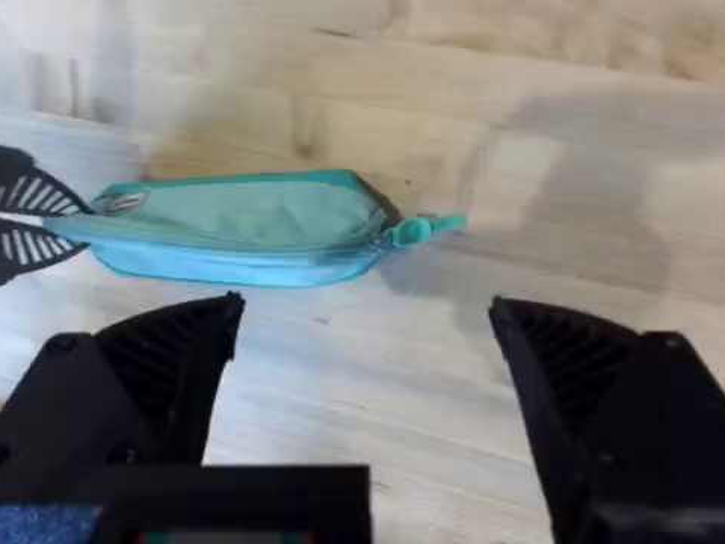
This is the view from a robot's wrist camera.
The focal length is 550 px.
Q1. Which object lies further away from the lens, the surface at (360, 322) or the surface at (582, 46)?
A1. The surface at (360, 322).

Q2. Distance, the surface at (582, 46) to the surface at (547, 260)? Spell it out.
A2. Six inches.

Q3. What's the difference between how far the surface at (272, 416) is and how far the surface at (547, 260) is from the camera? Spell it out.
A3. Three inches.

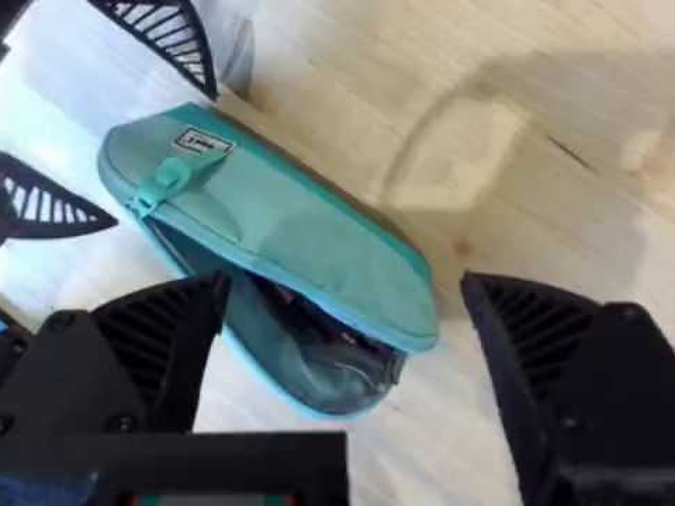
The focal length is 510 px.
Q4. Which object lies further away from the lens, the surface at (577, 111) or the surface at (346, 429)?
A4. The surface at (346, 429).

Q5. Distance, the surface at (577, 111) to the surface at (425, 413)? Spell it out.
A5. Nine inches.

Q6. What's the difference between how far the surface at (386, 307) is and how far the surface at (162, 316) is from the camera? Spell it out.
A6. Five inches.

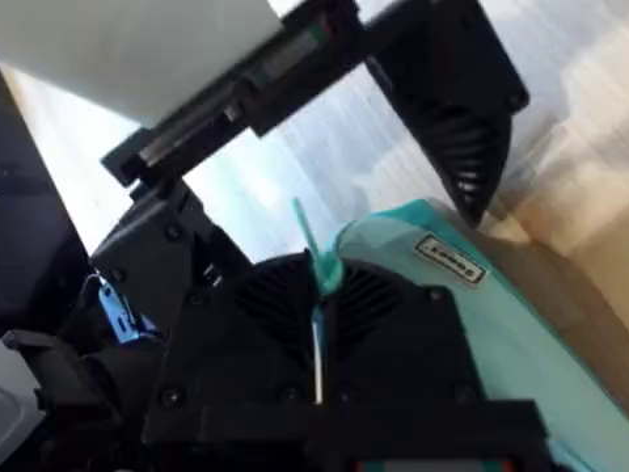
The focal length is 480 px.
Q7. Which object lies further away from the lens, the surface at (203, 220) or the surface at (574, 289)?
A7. The surface at (574, 289).

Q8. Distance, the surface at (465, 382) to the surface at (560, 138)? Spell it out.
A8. Seven inches.

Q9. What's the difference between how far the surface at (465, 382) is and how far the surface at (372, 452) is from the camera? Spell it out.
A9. One inch.

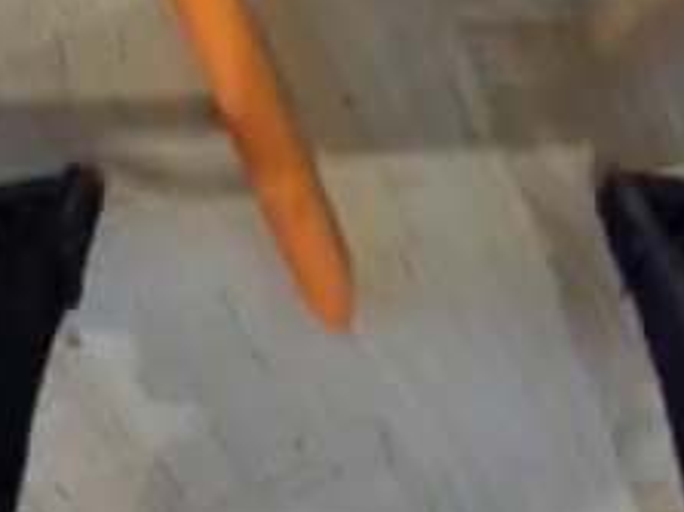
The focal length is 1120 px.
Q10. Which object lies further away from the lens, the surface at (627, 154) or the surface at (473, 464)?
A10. The surface at (473, 464).

